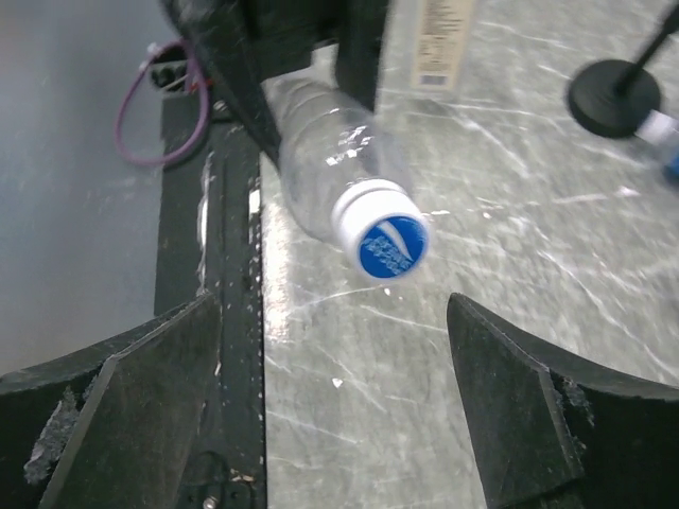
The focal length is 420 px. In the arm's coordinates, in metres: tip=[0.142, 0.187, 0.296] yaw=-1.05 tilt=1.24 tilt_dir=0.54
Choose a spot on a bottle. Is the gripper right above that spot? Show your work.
Bottle: at (345, 177)
Going straight down, the gripper lands at: (360, 373)
Error right in the image ≈ 0.004 m
Error up in the image ≈ 0.051 m
Image right, in the arm's axes = (cos(yaw), sin(yaw)) = (cos(-1.05), sin(-1.05)) = (0.498, -0.867)
Image up, in the arm's axes = (-sin(yaw), cos(yaw)) = (0.867, 0.498)
Move = error right · image right + error up · image up = 0.004 · (0.498, -0.867) + 0.051 · (0.867, 0.498) = (0.046, 0.022) m
Goal = tip + move = (0.142, 0.187) + (0.046, 0.022) = (0.188, 0.209) m
Length of the move = √(0.046² + 0.022²) = 0.051 m
Lined up (within 0.02 m)? 0.051 ≥ 0.02, so no
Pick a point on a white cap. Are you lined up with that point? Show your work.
White cap: at (380, 227)
Going straight down, the gripper lands at: (360, 373)
Error right in the image ≈ 0.017 m
Error up in the image ≈ 0.021 m
Image right, in the arm's axes = (cos(yaw), sin(yaw)) = (cos(-1.05), sin(-1.05)) = (0.498, -0.867)
Image up, in the arm's axes = (-sin(yaw), cos(yaw)) = (0.867, 0.498)
Move = error right · image right + error up · image up = 0.017 · (0.498, -0.867) + 0.021 · (0.867, 0.498) = (0.027, -0.004) m
Goal = tip + move = (0.142, 0.187) + (0.027, -0.004) = (0.169, 0.183) m
Length of the move = √(0.027² + (-0.004)²) = 0.027 m
Lined up (within 0.02 m)? 0.027 ≥ 0.02, so no
